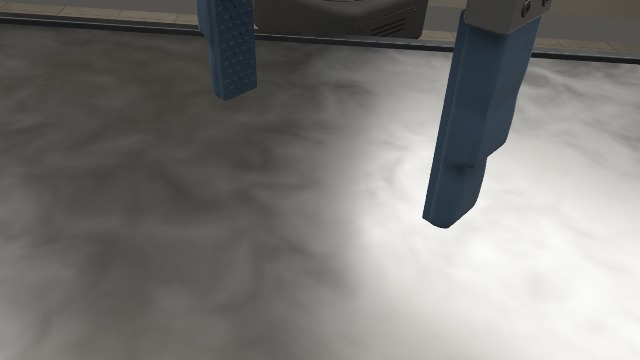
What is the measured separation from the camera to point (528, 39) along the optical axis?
0.148m

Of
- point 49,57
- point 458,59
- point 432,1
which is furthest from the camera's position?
point 432,1

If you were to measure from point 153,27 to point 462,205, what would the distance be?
55.3 centimetres

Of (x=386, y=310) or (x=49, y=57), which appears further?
(x=49, y=57)

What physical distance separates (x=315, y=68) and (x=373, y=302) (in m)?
0.331

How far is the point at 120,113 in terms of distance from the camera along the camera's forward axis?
497mm

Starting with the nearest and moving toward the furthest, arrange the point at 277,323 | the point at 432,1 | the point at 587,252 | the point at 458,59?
1. the point at 458,59
2. the point at 277,323
3. the point at 587,252
4. the point at 432,1

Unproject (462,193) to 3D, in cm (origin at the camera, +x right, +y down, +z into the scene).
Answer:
(4.6, 0.4, 17.6)

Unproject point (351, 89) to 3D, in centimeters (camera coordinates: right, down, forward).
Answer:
(3.3, -9.5, 56.8)

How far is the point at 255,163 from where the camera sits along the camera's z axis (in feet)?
1.479

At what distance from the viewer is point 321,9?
770 millimetres

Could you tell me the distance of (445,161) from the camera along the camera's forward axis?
0.169 meters

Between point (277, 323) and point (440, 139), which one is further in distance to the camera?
point (277, 323)

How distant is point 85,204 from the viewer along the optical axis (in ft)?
1.296

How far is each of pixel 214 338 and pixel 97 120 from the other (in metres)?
0.265

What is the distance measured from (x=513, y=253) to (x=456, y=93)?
0.266 metres

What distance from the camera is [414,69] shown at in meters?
0.618

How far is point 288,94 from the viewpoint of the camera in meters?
0.549

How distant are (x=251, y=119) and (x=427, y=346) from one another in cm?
27.4

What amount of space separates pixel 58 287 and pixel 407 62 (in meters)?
0.448

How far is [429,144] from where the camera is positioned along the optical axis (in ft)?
1.622

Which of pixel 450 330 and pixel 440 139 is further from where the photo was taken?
pixel 450 330

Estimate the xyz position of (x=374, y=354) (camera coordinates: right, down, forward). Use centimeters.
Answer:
(3.2, 10.1, 31.2)
